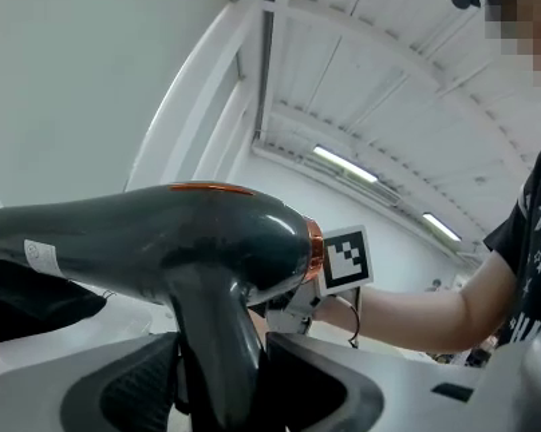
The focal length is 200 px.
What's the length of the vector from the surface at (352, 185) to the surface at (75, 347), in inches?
I get 181.2 in.
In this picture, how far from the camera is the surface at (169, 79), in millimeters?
Its depth is about 1002 mm.
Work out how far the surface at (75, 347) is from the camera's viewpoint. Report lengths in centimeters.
14.9 cm, roughly.
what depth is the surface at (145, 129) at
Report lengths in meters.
0.979 m from the camera.
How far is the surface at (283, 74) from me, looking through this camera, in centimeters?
About 240.0 cm.
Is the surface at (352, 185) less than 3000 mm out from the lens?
No.
